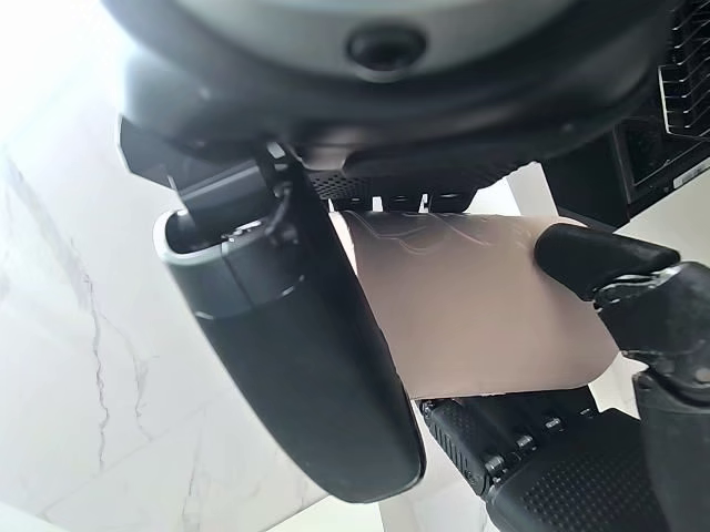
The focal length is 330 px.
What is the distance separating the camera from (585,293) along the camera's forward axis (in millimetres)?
106

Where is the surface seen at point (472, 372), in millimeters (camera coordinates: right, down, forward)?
(44, 36, 126)

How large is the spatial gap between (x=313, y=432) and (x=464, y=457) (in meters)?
0.10

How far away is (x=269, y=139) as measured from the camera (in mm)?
52

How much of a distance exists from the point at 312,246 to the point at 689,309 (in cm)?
9.0

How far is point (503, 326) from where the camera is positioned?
0.13 metres

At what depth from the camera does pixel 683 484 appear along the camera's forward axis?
0.07 meters

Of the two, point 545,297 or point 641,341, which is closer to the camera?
point 641,341

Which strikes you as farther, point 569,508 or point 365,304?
point 569,508

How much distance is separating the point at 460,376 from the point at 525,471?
0.05 metres

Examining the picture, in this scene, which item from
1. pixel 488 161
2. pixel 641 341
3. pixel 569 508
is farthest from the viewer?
pixel 569 508

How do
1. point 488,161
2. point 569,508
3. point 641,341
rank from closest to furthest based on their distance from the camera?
point 488,161 → point 641,341 → point 569,508

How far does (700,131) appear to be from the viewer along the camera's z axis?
1.356 feet

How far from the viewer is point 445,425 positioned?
16.2cm

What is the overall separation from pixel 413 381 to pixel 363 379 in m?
0.05

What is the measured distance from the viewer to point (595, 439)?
0.460 ft

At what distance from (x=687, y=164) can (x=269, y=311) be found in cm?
60.6

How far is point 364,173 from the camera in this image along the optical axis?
0.207ft

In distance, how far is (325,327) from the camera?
0.218 ft

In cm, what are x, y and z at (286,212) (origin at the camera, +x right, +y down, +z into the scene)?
(-1.2, -1.2, 6.0)

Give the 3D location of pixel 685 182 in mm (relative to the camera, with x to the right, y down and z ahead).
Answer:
(444, -130, 443)

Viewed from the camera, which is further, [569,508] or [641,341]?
[569,508]
